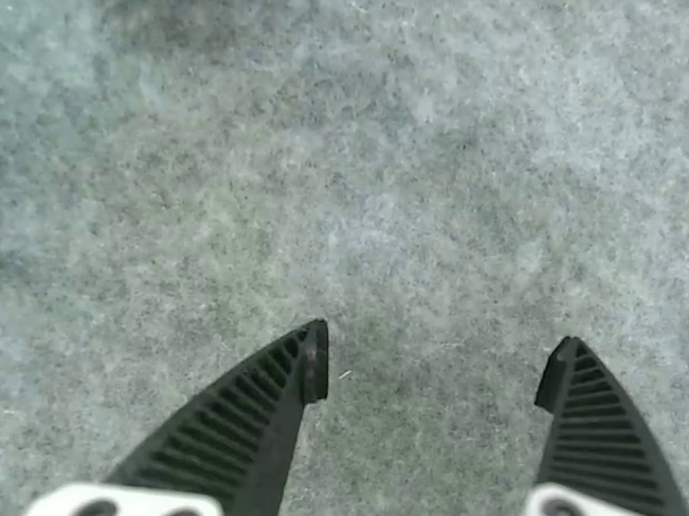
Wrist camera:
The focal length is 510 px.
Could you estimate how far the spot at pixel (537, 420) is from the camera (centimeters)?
17.4cm

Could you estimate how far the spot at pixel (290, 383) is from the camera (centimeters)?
11.0cm

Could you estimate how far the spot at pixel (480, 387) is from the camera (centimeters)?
17.1cm

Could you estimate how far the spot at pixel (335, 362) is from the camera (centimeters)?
16.2cm

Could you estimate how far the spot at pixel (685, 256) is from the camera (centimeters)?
19.3cm

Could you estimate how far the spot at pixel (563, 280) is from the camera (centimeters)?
18.1cm

